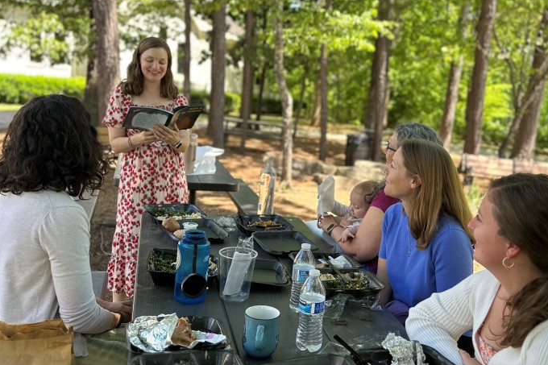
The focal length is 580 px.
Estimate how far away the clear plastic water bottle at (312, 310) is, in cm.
197.9
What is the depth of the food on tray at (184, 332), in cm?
182.5
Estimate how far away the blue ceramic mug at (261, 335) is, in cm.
185.5
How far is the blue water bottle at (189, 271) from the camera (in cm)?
234.2
